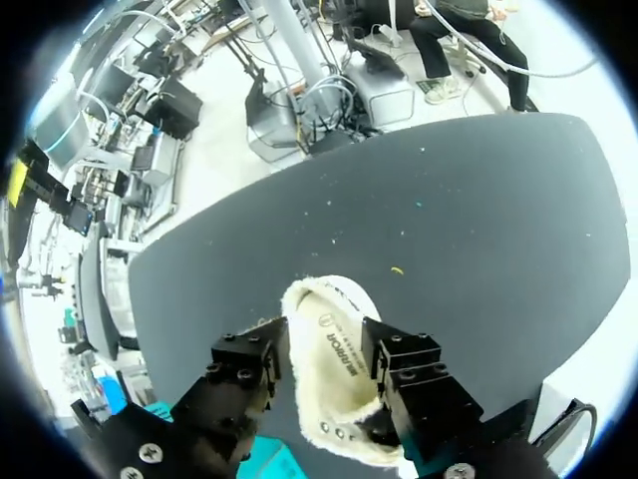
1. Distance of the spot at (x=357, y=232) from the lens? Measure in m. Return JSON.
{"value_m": 0.21}
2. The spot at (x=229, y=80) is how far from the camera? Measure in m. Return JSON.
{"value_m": 1.52}
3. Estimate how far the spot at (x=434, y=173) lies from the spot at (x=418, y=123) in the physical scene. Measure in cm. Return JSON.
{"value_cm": 100}
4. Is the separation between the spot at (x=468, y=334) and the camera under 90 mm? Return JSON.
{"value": false}
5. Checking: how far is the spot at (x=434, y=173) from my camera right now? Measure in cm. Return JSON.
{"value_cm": 20}
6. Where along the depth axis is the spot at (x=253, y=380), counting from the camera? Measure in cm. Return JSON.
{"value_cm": 6}
